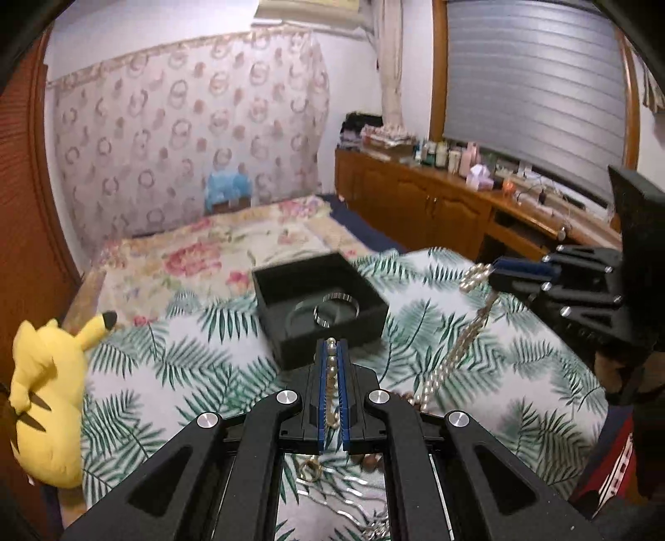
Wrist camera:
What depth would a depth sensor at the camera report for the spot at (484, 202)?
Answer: Seen from the camera, the spot at (484, 202) lies at a depth of 109.9 centimetres.
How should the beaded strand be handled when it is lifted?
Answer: Gently, without pulling it taut.
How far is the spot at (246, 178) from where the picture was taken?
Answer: The spot at (246, 178) has a depth from the camera of 186.8 centimetres.
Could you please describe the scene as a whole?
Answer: A bed with leaf-patterned and floral fabric occupies the middle of the room, with an open black box, beaded strands and chains lying on it, and a yellow plush toy at its left side. Behind it are a patterned curtain and a long wooden cabinet covered with assorted items beneath a window with a closed grey shade. Black gripper jaws extend into the foreground, and another dark mechanical device is visible at the right.
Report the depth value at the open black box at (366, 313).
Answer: The depth at the open black box at (366, 313) is 26.8 centimetres.
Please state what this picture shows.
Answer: The picture shows a bedroom in which black gripper jaws are positioned over a bed holding an open box and several pieces of jewelry.
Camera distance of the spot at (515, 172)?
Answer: From the lens, the spot at (515, 172) is about 124.7 centimetres away.
